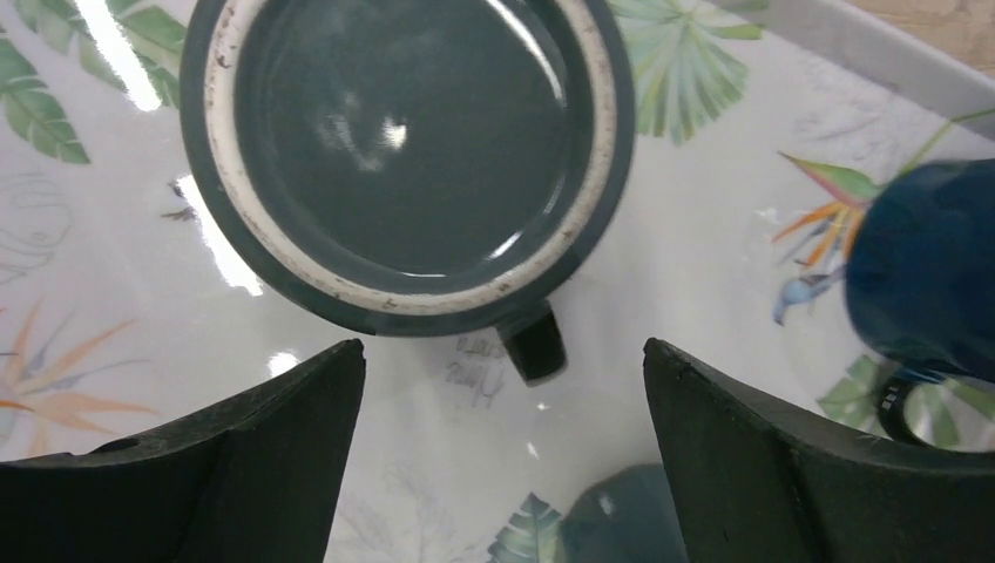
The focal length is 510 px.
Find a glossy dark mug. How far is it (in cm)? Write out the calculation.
Position in the image: (408, 129)
Edge pixels: (201, 191), (622, 191)
Apparent size = 622 - 201 = 421 px
True size ~ 7.6 cm
Distance = focal length * true size / apparent size = 510 * 7.6 / 421 = 9.2 cm
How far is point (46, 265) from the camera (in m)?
0.166
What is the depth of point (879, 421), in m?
0.232
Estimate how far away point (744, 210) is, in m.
0.198
